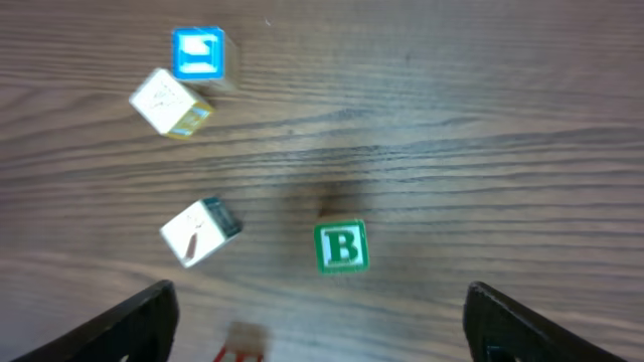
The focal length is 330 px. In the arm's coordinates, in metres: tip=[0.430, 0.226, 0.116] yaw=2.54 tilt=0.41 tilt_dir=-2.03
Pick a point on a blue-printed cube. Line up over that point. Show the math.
Blue-printed cube: at (197, 53)
Spot straight below the gripper: (329, 239)
Gap right in the image ≈ -0.079 m
Gap up in the image ≈ 0.107 m
Image right, in the arm's axes = (cos(yaw), sin(yaw)) = (cos(2.54), sin(2.54)) = (-0.824, 0.566)
Image up, in the arm's axes = (-sin(yaw), cos(yaw)) = (-0.566, -0.824)
Move = gap right · image right + gap up · image up = -0.079 · (-0.824, 0.566) + 0.107 · (-0.566, -0.824) = (0.005, -0.133) m
Target = tip + move = (0.430, 0.226) + (0.005, -0.133) = (0.435, 0.093) m
Length of the move = √(0.005² + (-0.133)²) = 0.133 m
Lined up already (within 0.02 m)? 0.133 ≥ 0.02, so no
